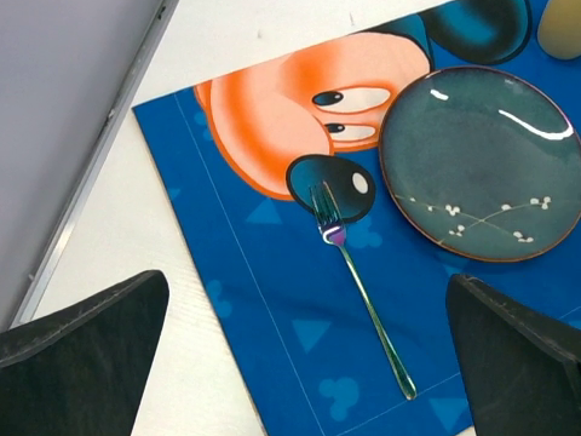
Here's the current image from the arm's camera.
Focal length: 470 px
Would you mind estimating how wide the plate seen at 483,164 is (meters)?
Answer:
0.212 meters
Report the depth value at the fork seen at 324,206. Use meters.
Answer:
0.458 meters
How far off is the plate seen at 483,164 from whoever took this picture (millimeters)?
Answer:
483 millimeters
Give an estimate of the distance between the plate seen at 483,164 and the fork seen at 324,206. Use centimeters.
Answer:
17.0 centimeters
